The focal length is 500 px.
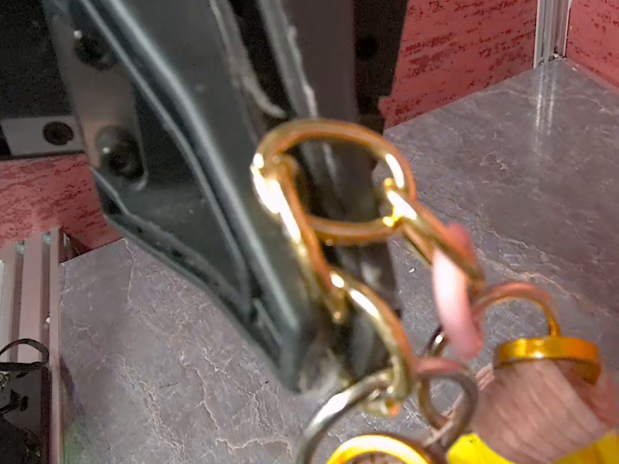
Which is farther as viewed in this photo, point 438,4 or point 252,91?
point 438,4

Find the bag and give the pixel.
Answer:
[546,417]

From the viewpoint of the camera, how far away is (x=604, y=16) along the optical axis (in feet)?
2.114

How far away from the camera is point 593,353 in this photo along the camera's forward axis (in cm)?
9.0

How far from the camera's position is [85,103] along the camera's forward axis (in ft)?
0.366

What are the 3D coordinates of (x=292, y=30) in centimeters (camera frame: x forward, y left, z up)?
(8.2, 0.1, 2.8)

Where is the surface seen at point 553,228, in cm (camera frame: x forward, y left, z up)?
(48.2, -25.2, 0.5)

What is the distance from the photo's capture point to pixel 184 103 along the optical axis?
74 mm

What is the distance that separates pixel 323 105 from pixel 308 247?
0.023 m

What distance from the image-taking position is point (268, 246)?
6.5cm

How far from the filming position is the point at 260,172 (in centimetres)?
6.6

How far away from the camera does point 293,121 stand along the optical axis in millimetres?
76

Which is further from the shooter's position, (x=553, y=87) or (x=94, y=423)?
(x=553, y=87)

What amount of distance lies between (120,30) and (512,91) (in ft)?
2.253

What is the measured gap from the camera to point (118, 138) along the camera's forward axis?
0.114m

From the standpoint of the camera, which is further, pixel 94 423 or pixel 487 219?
pixel 487 219

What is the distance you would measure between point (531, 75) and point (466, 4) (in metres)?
0.126

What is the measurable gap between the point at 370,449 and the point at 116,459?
0.415 metres
